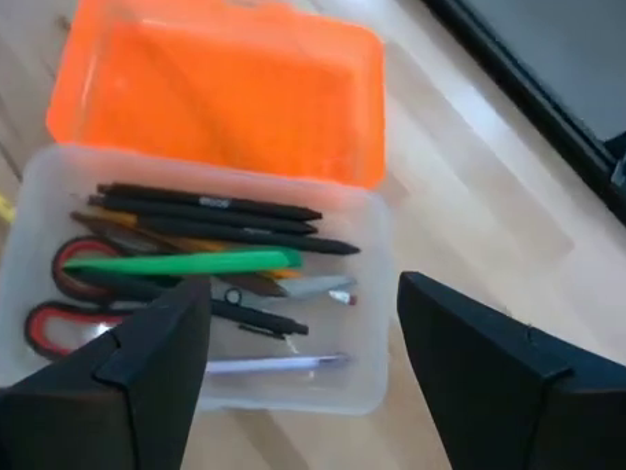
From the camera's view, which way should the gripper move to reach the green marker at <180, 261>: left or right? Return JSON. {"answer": "left"}
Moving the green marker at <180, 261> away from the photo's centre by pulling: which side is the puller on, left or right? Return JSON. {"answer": "left"}
